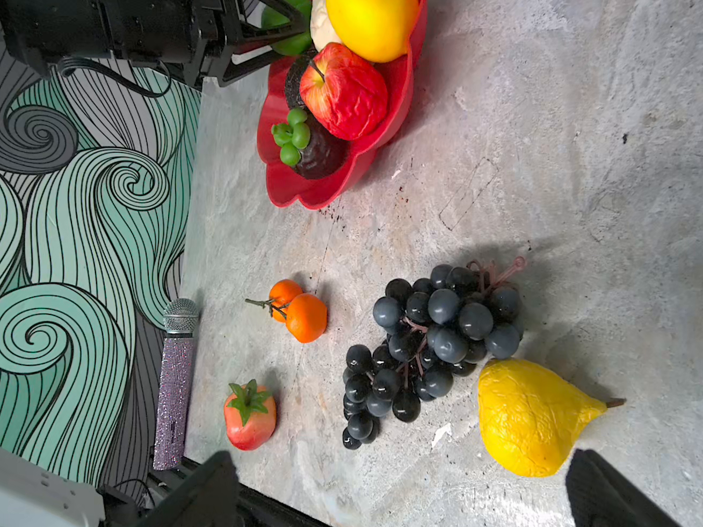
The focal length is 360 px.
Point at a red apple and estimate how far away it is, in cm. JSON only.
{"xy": [341, 88], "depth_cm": 29.9}
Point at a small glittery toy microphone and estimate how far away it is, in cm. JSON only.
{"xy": [183, 312], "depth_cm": 57.3}
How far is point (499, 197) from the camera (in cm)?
25.0
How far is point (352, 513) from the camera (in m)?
0.30
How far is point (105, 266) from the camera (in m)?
0.67
